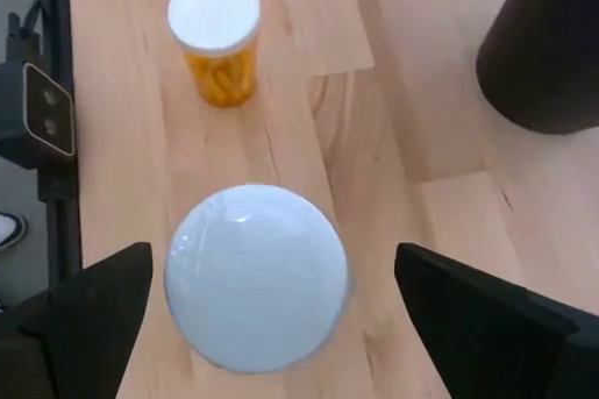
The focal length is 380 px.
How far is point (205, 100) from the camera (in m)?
0.238
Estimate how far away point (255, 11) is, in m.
0.179
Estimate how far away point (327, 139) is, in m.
0.230
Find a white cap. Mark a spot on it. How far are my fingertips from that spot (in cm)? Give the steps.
Where the fingertips would meet: at (279, 255), depth ≈ 10.9 cm
White cap: at (215, 5), depth ≈ 18.0 cm
Ahead = object depth − fingertip depth = 18.0 − 10.9 = 7.1 cm
Right of the fingertips ≈ -2.4 cm
Down from the fingertips ≈ -10.7 cm
Straight-line distance = √(ahead² + right² + down²) = √(7.1² + (-2.4)² + (-10.7)²) = 13.1 cm
